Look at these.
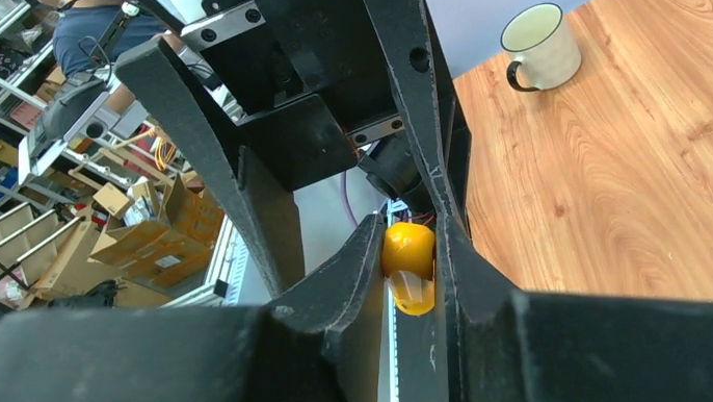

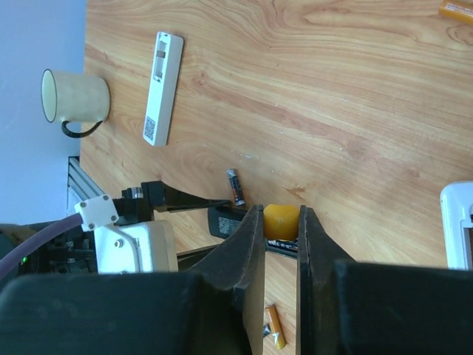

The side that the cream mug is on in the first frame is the right.
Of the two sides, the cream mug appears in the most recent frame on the left.
